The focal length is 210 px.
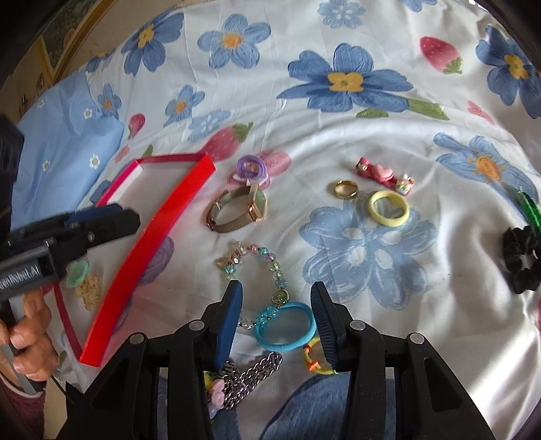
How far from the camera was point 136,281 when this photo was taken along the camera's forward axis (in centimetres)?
17.6

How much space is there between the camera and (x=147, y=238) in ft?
0.601

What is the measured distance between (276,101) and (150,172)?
11.00 inches

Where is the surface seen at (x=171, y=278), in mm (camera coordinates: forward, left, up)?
(171, 94, -43)

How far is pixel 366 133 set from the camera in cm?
22.7

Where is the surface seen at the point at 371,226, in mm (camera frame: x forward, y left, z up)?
(155, -78, 4)

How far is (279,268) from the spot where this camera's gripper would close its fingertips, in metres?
0.029

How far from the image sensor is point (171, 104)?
471mm

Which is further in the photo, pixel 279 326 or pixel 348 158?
pixel 348 158

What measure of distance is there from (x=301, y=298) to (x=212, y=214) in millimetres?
130

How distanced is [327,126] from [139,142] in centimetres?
56.5

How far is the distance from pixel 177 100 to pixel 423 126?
59.3 centimetres

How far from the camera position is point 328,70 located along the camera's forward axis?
0.354m

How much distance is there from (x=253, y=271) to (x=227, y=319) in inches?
3.08

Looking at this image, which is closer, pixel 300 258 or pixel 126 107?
pixel 300 258

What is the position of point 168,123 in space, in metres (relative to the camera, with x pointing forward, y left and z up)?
(0.474, 0.298, 0.306)

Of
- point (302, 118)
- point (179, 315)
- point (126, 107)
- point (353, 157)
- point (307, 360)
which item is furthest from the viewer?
point (126, 107)

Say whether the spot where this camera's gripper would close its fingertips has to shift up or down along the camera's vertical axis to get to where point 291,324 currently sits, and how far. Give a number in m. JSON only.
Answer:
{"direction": "down", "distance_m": 0.022}

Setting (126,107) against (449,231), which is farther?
(126,107)

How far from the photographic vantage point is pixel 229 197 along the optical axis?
0.741 ft

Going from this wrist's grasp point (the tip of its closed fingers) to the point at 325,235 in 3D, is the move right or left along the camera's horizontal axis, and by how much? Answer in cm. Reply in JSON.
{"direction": "right", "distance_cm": 4.0}

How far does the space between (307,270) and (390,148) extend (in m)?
0.169

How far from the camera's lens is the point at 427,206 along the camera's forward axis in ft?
0.479

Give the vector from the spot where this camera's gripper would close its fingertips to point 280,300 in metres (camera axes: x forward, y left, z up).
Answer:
(0.005, -0.003, -0.009)

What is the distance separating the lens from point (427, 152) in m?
0.185

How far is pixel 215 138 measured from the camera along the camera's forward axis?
356 mm

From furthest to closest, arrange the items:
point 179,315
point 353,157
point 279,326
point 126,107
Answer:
point 126,107
point 353,157
point 179,315
point 279,326
